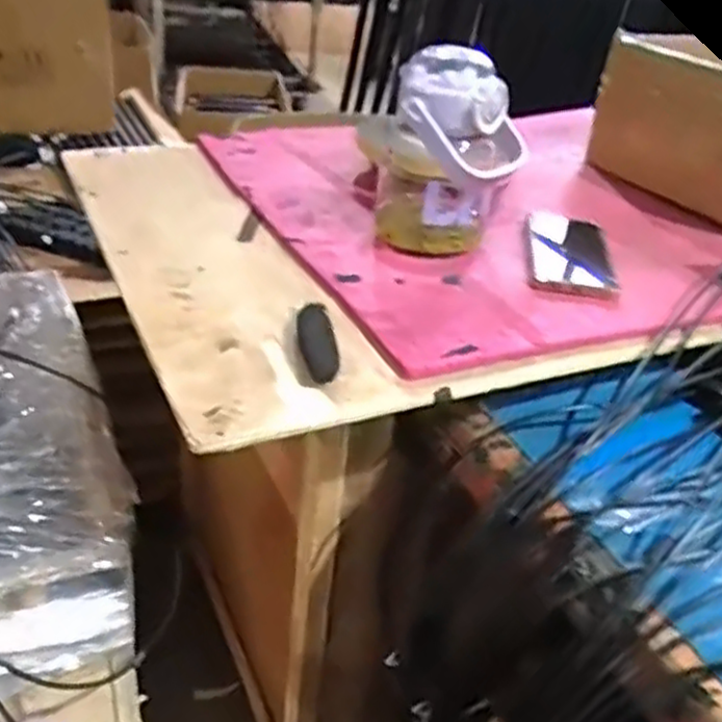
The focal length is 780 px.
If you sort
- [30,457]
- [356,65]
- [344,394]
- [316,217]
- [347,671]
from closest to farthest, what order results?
1. [344,394]
2. [30,457]
3. [316,217]
4. [347,671]
5. [356,65]

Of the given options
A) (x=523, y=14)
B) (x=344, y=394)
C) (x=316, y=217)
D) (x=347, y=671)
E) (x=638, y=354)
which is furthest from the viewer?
(x=523, y=14)

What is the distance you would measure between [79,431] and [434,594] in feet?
1.169

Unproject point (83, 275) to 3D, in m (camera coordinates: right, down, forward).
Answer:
(-0.421, -0.130, 1.181)

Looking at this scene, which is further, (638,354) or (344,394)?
(638,354)

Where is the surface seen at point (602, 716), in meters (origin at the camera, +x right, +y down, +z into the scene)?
(0.143, 0.210, 0.459)

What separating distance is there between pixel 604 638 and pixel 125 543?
0.363 metres

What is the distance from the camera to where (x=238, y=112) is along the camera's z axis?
75.96 inches

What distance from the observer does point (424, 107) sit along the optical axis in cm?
64.5

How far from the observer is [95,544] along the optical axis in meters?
0.603

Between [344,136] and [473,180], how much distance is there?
12.37 inches

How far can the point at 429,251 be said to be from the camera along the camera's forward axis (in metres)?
0.731

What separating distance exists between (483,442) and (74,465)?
1.165 ft

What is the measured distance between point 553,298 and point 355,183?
295 mm

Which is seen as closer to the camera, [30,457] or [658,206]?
[30,457]

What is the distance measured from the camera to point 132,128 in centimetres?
176.2

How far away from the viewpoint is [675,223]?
86.0 centimetres

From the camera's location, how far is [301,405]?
54.2 centimetres

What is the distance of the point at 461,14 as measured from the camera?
7.109 feet

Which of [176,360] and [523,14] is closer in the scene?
[176,360]

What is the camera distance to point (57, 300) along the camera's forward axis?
0.907 m

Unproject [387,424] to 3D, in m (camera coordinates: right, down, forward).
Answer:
(0.023, 0.055, 0.664)

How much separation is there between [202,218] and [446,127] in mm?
279
